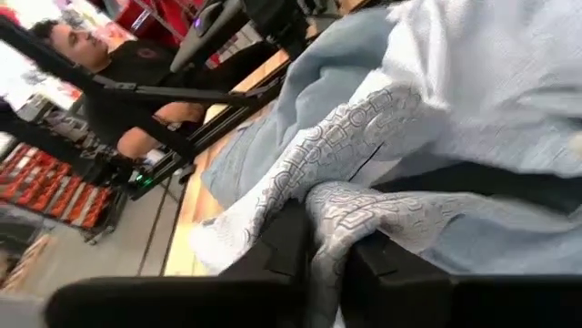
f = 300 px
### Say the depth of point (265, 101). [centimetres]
About 61.4 cm.

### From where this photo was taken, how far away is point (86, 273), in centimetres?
About 301.5 cm.

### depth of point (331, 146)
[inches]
About 4.1 in.

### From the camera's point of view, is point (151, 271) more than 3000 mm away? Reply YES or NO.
NO.

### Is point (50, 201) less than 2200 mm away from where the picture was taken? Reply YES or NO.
NO.

